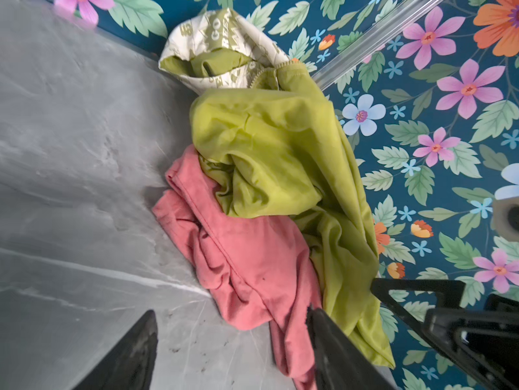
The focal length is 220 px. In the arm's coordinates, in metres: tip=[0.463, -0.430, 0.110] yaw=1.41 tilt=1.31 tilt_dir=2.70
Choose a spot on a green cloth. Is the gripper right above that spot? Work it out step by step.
Green cloth: at (274, 141)
Going straight down, the gripper lands at: (137, 350)
Offset right in the image ≈ 0.049 m
Offset up in the image ≈ 0.165 m
Image right, in the arm's axes = (cos(yaw), sin(yaw)) = (cos(1.41), sin(1.41)) = (0.160, 0.987)
Image up, in the arm's axes = (-sin(yaw), cos(yaw)) = (-0.987, 0.160)
Move = offset right * image right + offset up * image up = 0.049 * (0.160, 0.987) + 0.165 * (-0.987, 0.160) = (-0.155, 0.075) m
Goal = tip + move = (0.463, -0.430) + (-0.155, 0.075) = (0.308, -0.355) m
Length of the move = sqrt((-0.155)^2 + 0.075^2) = 0.172 m
Lined up (within 0.02 m)? 0.172 >= 0.02, so no
